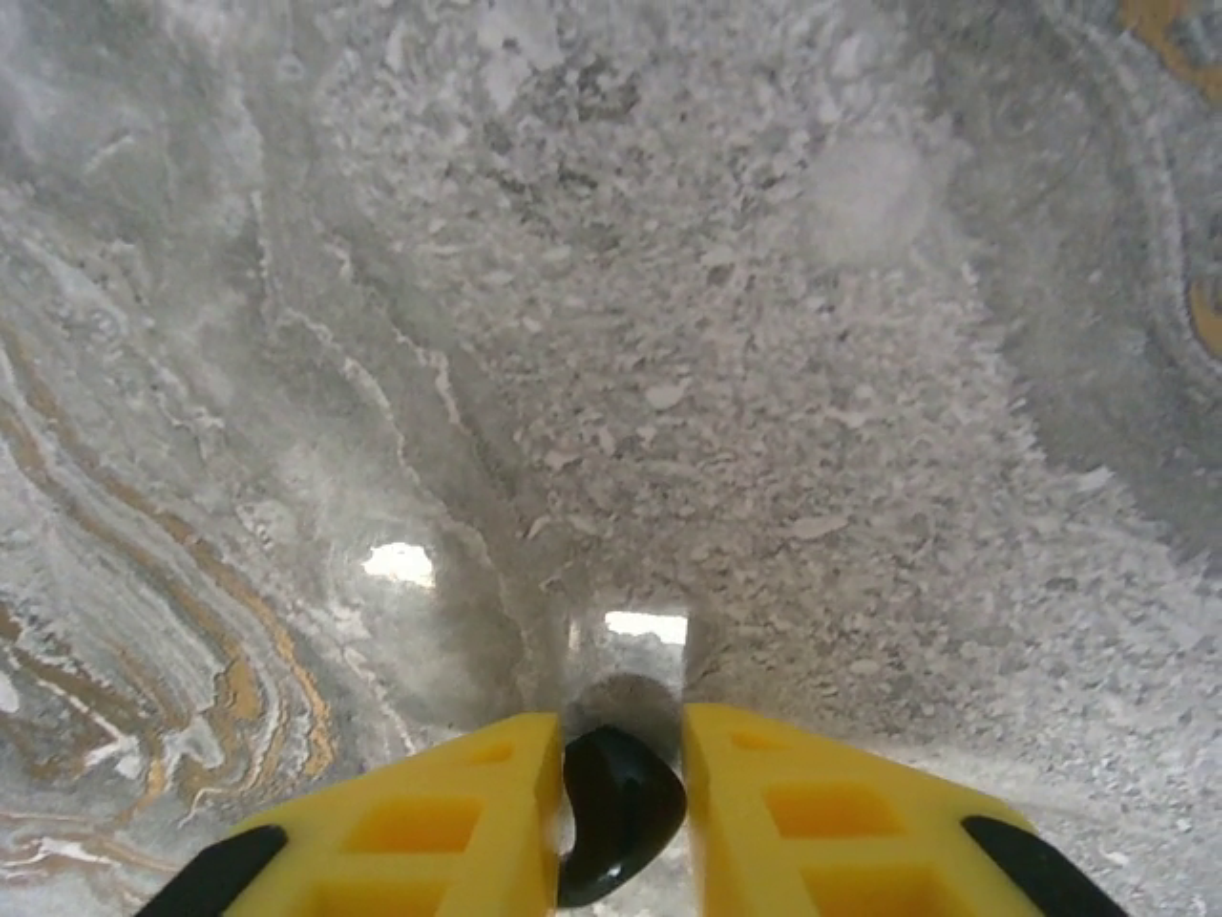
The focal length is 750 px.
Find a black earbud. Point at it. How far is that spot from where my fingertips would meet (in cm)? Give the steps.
Where the fingertips would meet: pixel (621, 741), depth ≈ 9.3 cm
Black earbud: pixel (615, 812), depth ≈ 9.2 cm
Ahead = object depth − fingertip depth = 9.2 − 9.3 = -0.1 cm
Right of the fingertips ≈ -0.1 cm
Down from the fingertips ≈ 0.8 cm
Straight-line distance = √(ahead² + right² + down²) = √((-0.1)² + (-0.1)² + 0.8²) = 0.8 cm
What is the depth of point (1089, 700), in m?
0.09
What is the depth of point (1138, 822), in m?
0.10
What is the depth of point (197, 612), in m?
0.09
